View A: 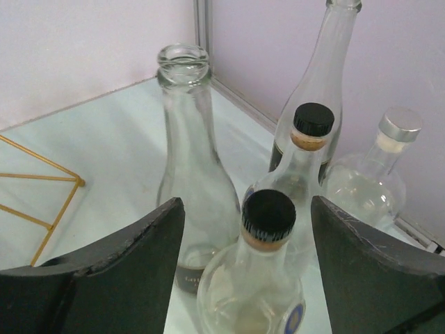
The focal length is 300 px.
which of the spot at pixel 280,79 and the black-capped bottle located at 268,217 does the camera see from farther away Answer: the spot at pixel 280,79
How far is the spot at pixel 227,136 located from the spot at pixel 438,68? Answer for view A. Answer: approximately 13.6 inches
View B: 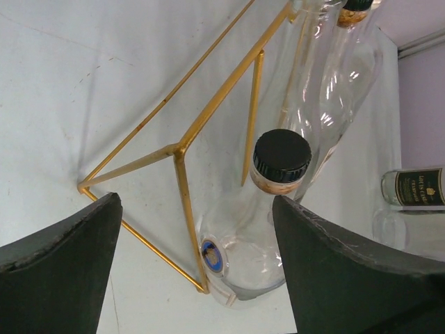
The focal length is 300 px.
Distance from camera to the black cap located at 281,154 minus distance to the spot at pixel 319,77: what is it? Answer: approximately -2.5 inches
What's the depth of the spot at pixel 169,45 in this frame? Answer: approximately 15.0 inches
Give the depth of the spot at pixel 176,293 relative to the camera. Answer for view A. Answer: approximately 14.7 inches
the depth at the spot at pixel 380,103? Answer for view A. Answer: approximately 17.8 inches
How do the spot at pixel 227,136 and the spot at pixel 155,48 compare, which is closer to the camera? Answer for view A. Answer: the spot at pixel 227,136
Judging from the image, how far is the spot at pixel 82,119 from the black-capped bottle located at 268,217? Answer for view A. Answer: approximately 21.2 inches
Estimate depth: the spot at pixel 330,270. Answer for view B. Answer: approximately 3.5 inches
